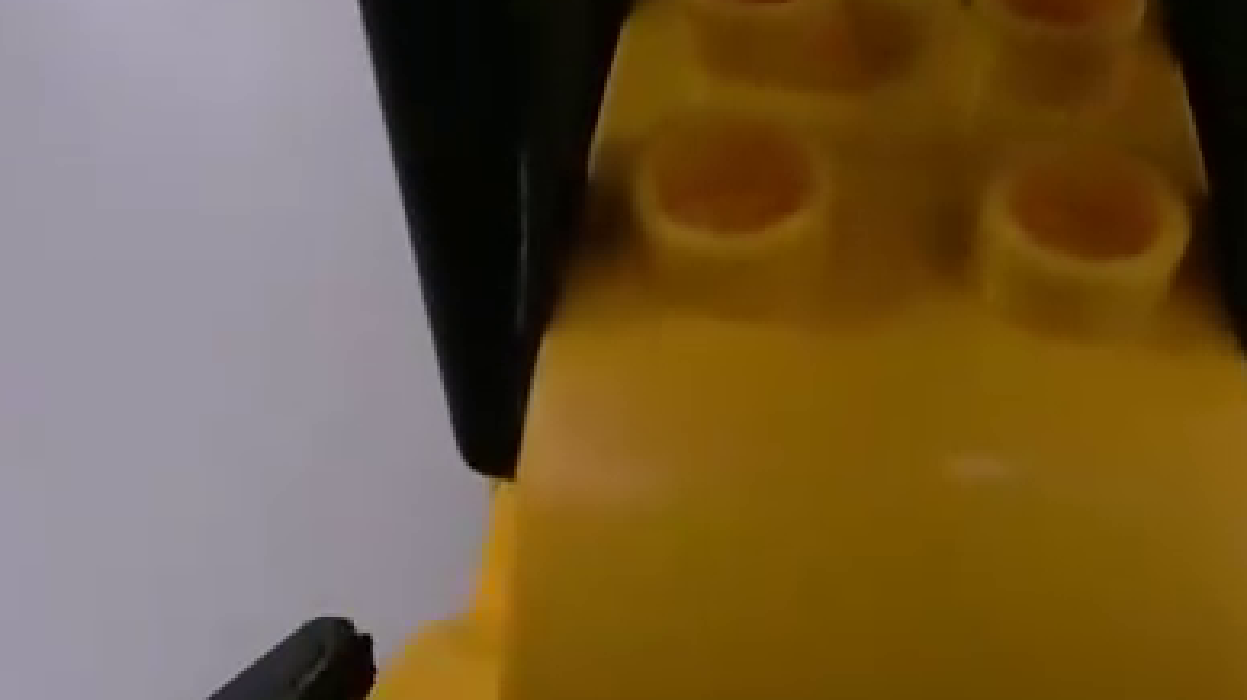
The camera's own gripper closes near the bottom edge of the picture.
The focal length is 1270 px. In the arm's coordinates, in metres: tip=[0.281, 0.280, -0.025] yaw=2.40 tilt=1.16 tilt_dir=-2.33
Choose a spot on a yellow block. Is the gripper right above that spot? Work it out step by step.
Yellow block: at (888, 602)
Spot straight below the gripper: (778, 685)
Gap right in the image ≈ 0.004 m
Gap up in the image ≈ -0.014 m (measured in the arm's xy plane; from this camera angle, the point appears above the landing spot)
Image right, in the arm's axes = (cos(yaw), sin(yaw)) = (cos(2.40), sin(2.40)) = (-0.737, 0.675)
Image up, in the arm's axes = (-sin(yaw), cos(yaw)) = (-0.675, -0.737)
Move = gap right · image right + gap up · image up = 0.004 · (-0.737, 0.675) + (-0.014) · (-0.675, -0.737) = (0.007, 0.013) m
New position = tip + move = (0.281, 0.280) + (0.007, 0.013) = (0.288, 0.293) m
Length of the move = √(0.007² + 0.013²) = 0.015 m
Lined up (within 0.02 m)? 0.015 < 0.02, so yes
